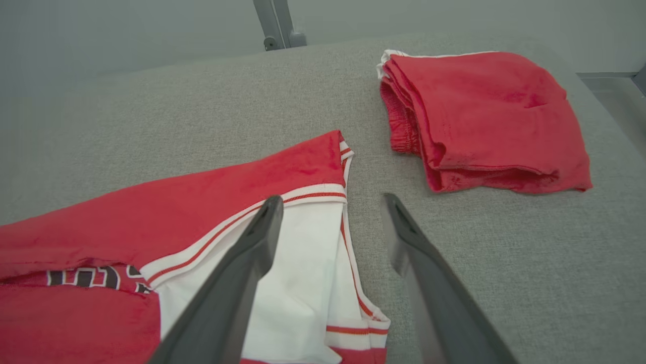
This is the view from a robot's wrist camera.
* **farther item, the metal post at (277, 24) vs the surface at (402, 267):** the metal post at (277, 24)
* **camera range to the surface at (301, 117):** 27.1 cm
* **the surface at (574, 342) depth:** 15.6 cm
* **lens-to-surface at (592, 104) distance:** 25.6 cm
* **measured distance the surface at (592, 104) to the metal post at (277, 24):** 60.4 cm
